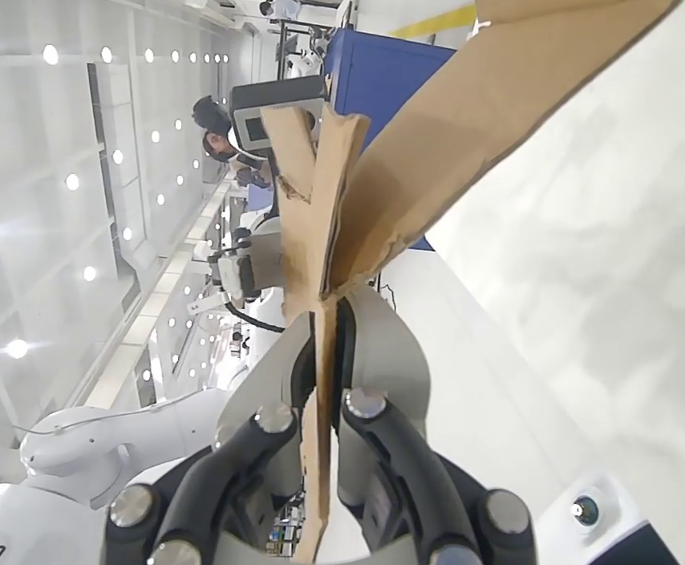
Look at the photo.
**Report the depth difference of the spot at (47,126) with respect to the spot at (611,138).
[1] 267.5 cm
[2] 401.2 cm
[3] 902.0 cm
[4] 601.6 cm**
[2] 401.2 cm

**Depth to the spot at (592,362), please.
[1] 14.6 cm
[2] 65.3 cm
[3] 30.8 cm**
[3] 30.8 cm

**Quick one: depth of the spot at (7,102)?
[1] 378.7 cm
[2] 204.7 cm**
[1] 378.7 cm

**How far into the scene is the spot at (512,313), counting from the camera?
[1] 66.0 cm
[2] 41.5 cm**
[2] 41.5 cm

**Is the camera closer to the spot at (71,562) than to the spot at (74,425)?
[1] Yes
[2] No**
[1] Yes

